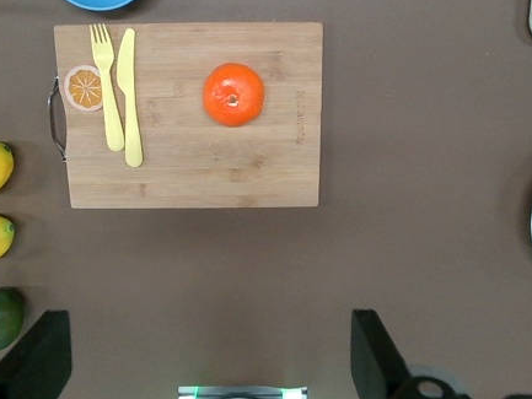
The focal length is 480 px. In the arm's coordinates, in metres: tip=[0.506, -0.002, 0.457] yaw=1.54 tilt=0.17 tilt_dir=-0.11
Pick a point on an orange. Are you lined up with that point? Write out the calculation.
Orange: pixel (234, 91)
Going straight down, the gripper lands at: (237, 106)
Error right in the picture ≈ -0.005 m
Error up in the picture ≈ 0.017 m
Picture right, in the arm's axes = (cos(yaw), sin(yaw)) = (cos(1.54), sin(1.54)) = (0.031, 1.000)
Picture up, in the arm's axes = (-sin(yaw), cos(yaw)) = (-1.000, 0.031)
Move = error right · picture right + error up · picture up = -0.005 · (0.031, 1.000) + 0.017 · (-1.000, 0.031) = (-0.017, -0.004) m
New position = tip + move = (0.506, -0.002) + (-0.017, -0.004) = (0.489, -0.006) m
Length of the move = √((-0.017)² + (-0.004)²) = 0.017 m
Lined up (within 0.02 m)? 0.017 < 0.02, so yes
